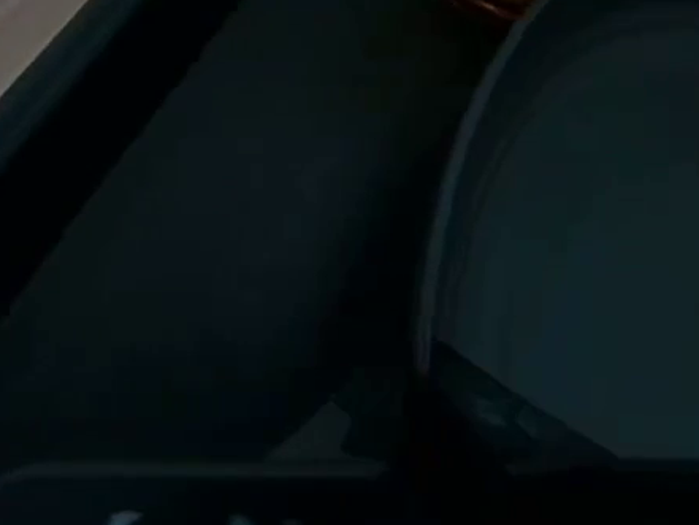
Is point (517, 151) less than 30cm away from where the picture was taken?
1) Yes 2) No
1
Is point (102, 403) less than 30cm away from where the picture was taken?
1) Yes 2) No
1
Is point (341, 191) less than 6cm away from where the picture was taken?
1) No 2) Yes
1
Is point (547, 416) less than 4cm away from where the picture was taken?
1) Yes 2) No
2
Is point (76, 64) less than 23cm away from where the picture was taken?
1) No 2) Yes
2
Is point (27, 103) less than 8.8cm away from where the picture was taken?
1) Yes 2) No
2
